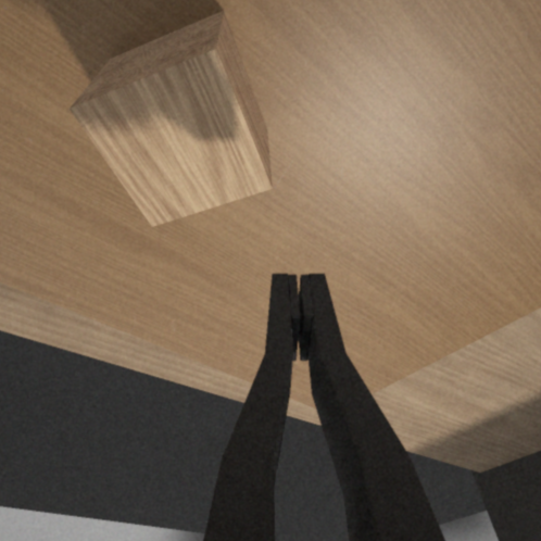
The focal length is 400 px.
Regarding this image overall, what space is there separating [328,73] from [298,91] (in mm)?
16

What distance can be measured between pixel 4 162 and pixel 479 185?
263mm

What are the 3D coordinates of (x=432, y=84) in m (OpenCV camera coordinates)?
(0.078, -0.089, 0.187)

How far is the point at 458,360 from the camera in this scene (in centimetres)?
36.1

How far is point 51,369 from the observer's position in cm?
203.5

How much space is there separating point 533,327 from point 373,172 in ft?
0.718

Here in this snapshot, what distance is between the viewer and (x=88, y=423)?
2.465m

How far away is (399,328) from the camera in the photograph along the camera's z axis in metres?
0.324

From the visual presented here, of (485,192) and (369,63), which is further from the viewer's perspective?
(485,192)

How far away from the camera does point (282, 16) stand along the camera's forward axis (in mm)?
165

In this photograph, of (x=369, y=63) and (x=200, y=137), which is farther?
(x=369, y=63)

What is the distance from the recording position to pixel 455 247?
0.862 ft

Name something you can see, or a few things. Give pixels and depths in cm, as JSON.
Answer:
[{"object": "cube", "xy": [179, 122], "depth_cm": 13.9}]

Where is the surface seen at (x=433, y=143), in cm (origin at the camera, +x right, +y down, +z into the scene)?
(8.7, -6.7, 21.0)

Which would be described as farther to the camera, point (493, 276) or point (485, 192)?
point (493, 276)

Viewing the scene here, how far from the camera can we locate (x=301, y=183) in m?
0.223

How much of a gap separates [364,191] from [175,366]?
22.5 cm

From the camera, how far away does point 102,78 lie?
149mm
